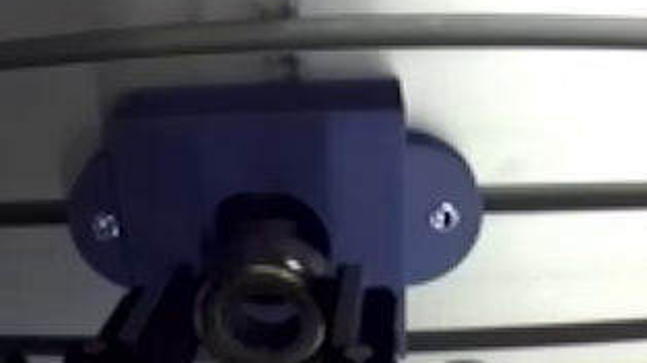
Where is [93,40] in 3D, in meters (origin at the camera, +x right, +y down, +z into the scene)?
(-0.065, -0.040, 0.215)

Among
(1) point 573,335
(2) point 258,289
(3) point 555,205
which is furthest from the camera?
(1) point 573,335

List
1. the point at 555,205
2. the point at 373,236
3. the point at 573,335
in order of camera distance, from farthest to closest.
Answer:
the point at 573,335 > the point at 555,205 > the point at 373,236

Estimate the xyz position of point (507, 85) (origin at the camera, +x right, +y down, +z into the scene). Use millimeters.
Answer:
(50, -26, 210)

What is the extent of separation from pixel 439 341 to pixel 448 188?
62 millimetres

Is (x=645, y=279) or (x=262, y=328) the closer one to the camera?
(x=262, y=328)

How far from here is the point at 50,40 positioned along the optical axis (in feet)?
0.706

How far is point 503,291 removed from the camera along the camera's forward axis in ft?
0.779

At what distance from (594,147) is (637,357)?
0.082m

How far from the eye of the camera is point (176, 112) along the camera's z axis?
0.197 m

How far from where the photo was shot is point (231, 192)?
0.200 metres

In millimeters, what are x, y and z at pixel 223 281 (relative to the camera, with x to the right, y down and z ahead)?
(-22, 22, 172)

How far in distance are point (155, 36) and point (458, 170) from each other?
91 millimetres

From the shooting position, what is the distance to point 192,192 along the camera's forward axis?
0.201m

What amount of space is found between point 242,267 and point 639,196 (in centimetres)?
12.7

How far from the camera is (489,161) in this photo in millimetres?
220

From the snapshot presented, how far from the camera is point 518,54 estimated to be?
20.6cm

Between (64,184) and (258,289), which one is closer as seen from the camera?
(258,289)

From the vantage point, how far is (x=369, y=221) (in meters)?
0.202

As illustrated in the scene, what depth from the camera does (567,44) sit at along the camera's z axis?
207 mm

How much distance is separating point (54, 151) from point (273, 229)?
0.082 m

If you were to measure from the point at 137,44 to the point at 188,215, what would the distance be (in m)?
0.051

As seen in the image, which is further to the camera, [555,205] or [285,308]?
[555,205]
